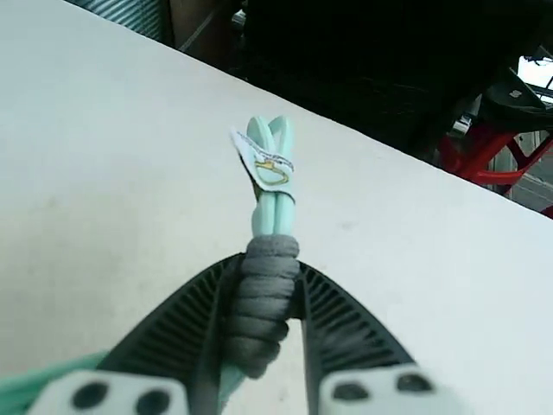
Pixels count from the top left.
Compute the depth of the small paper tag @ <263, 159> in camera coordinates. Approx. 15.1 cm.
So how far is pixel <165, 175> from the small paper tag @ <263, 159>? Approx. 26.3 cm.
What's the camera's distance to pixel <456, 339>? Approx. 39.3 cm.
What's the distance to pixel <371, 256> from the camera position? Approx. 39.8 cm.
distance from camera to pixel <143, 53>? Approx. 47.6 cm.
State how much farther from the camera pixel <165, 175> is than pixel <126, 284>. Approx. 6.8 cm.
